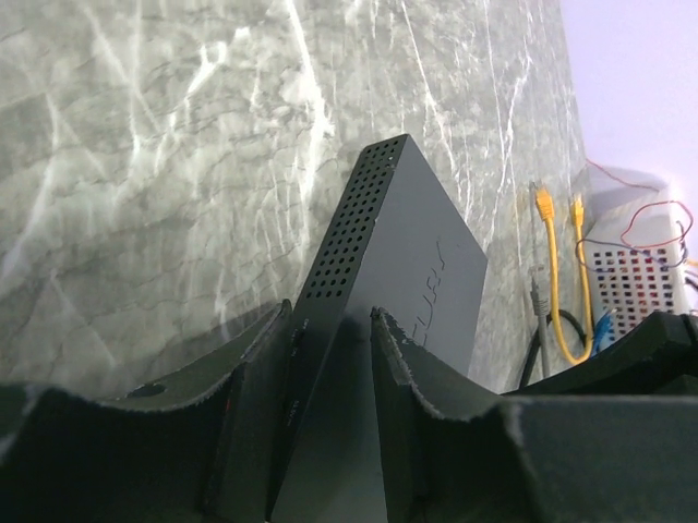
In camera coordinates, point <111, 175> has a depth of 11.6 cm.
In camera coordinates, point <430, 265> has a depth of 19.3 cm.
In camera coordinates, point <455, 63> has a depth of 30.7 cm.
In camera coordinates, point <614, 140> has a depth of 67.4 cm.
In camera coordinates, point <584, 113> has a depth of 68.9 cm.
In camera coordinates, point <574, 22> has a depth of 66.5 cm.
